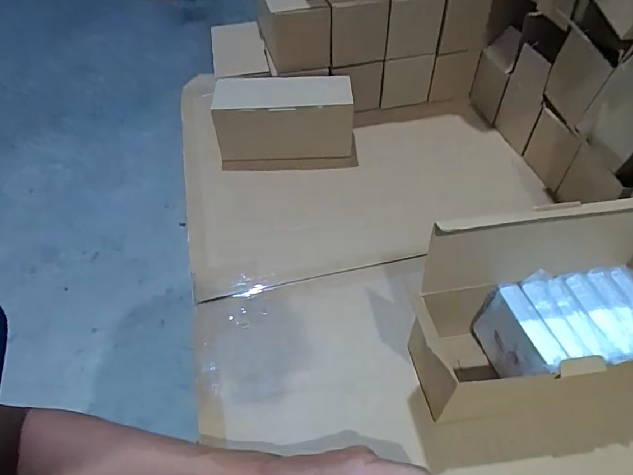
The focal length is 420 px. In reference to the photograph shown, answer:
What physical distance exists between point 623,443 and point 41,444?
1.731ft

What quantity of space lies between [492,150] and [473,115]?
153 mm

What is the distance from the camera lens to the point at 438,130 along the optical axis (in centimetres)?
75.0

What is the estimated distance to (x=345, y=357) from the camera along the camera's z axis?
476mm

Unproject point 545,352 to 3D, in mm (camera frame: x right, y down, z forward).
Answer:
(200, 101, 369)

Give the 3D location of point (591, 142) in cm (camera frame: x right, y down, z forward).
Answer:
(36.4, -12.6, 55.7)

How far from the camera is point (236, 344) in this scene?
486mm

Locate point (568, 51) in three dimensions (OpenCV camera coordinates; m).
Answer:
(0.349, -0.258, 0.583)

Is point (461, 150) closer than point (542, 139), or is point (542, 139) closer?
point (542, 139)

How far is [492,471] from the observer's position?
39.1 cm

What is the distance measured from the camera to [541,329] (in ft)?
1.268

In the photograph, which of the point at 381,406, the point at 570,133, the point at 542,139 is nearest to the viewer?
the point at 381,406

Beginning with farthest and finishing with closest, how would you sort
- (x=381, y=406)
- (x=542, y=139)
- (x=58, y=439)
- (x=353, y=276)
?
(x=542, y=139), (x=353, y=276), (x=381, y=406), (x=58, y=439)

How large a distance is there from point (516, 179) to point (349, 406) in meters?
0.490

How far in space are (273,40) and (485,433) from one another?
0.802 m

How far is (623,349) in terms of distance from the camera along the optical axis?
364mm

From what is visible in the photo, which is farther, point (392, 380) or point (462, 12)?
point (462, 12)

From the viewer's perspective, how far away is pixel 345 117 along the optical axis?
25.67 inches

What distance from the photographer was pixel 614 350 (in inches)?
14.26

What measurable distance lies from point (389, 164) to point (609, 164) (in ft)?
1.076

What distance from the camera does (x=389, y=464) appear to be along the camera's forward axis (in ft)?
1.076

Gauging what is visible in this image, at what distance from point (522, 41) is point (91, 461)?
2.521ft
